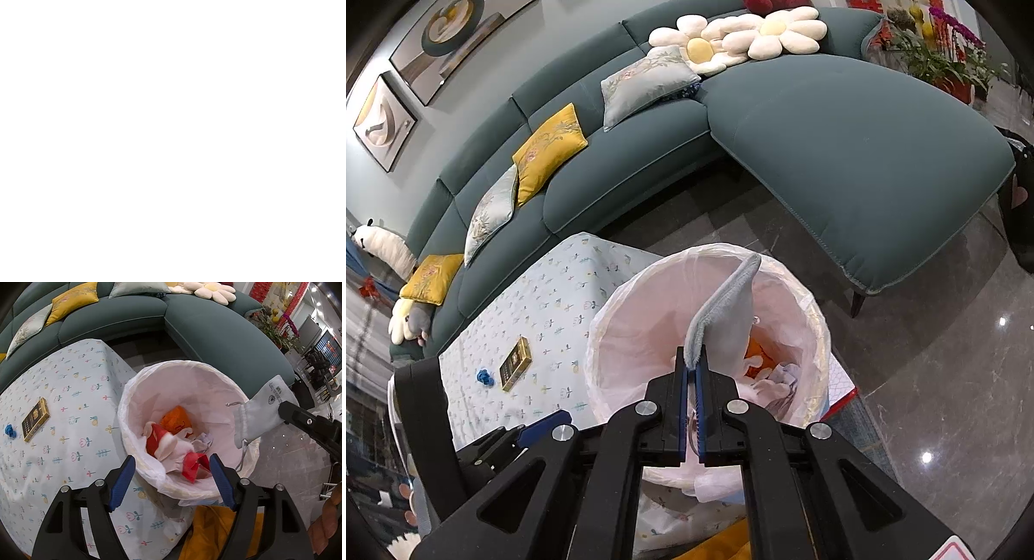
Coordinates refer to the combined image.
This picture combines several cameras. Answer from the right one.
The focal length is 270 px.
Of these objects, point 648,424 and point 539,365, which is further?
point 539,365

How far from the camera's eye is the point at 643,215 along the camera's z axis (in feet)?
3.897

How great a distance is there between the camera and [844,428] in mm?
490

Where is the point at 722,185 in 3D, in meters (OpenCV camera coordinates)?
(0.134, -0.444, 1.076)

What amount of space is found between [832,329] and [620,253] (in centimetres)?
55.5

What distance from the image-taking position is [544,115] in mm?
1014

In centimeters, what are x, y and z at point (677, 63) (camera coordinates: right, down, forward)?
(-5.4, -90.1, 78.1)

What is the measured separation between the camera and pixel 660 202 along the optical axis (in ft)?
3.889

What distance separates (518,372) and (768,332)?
413 mm

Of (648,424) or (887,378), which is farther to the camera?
(887,378)

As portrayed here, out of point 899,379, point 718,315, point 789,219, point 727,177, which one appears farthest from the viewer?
point 727,177

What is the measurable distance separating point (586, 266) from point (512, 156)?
1.192 m

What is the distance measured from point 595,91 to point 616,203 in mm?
714

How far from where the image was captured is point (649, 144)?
0.785 m

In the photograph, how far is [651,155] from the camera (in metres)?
0.802

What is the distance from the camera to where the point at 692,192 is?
3.715 ft

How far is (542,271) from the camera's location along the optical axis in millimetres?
497
